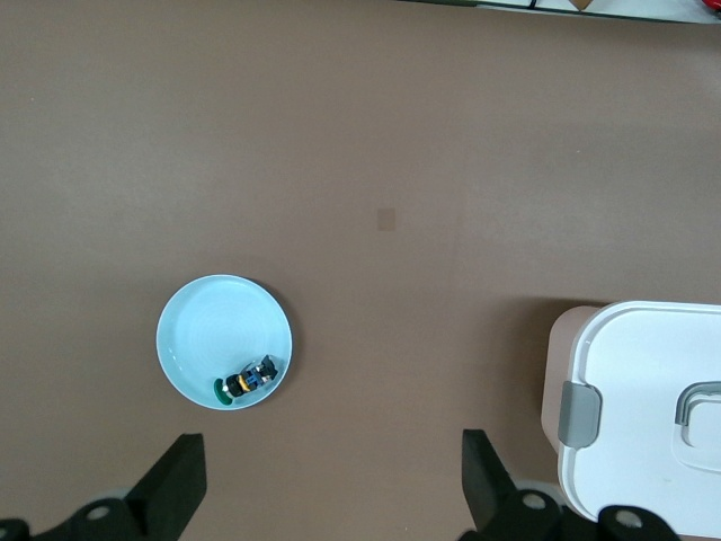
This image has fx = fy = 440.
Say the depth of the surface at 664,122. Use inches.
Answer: Estimated at 22.0 in.
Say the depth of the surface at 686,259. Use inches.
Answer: Estimated at 22.5 in.
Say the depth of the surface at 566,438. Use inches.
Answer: Estimated at 17.4 in.
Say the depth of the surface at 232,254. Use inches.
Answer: Estimated at 23.4 in.
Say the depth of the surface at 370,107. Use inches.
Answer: Estimated at 22.5 in.
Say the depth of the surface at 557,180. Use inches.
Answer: Estimated at 22.4 in.
